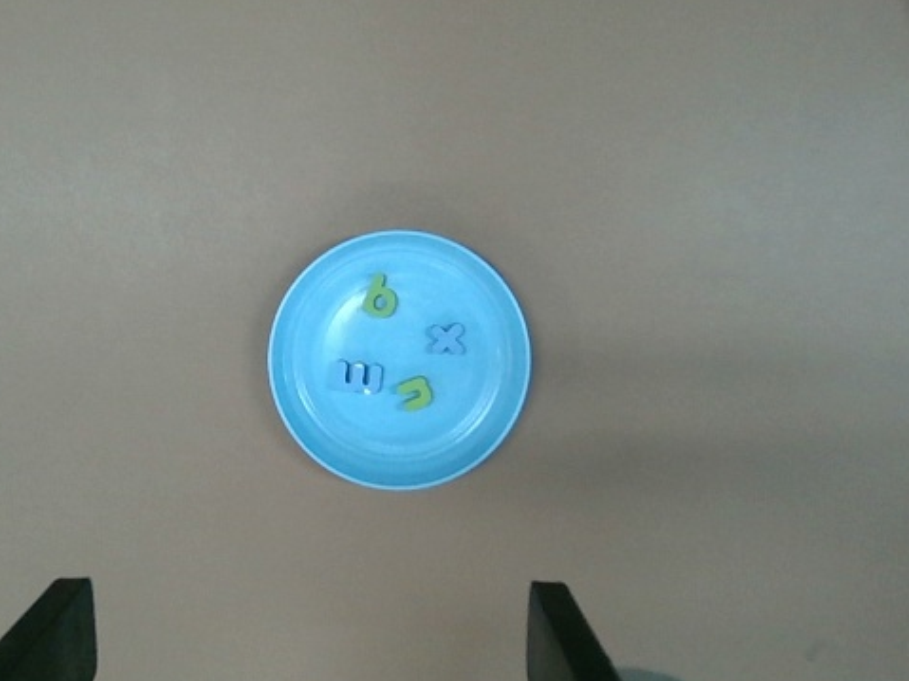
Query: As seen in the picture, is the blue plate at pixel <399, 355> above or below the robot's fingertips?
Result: Above
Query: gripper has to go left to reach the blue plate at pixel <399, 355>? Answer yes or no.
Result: No
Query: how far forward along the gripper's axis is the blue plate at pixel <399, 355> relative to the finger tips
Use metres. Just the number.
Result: 0.419
